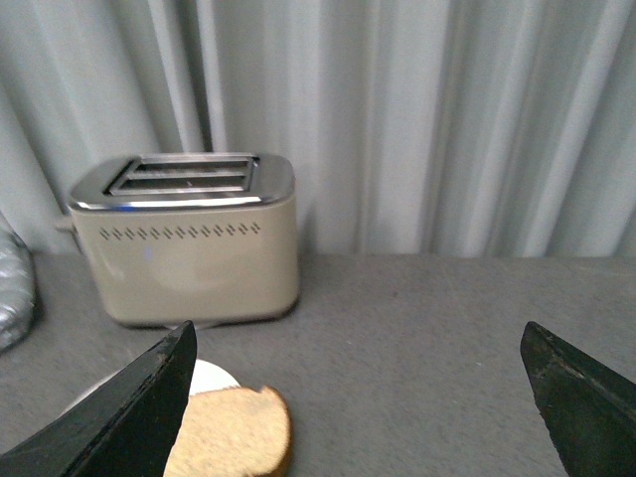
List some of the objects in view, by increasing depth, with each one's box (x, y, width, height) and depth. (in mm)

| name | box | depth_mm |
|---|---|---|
| bread slice | [164, 387, 127, 90] | 352 |
| beige toaster | [69, 154, 230, 172] | 424 |
| white plate | [63, 360, 176, 53] | 425 |
| silver plastic bag | [0, 229, 35, 124] | 532 |
| white curtain | [0, 0, 636, 256] | 594 |

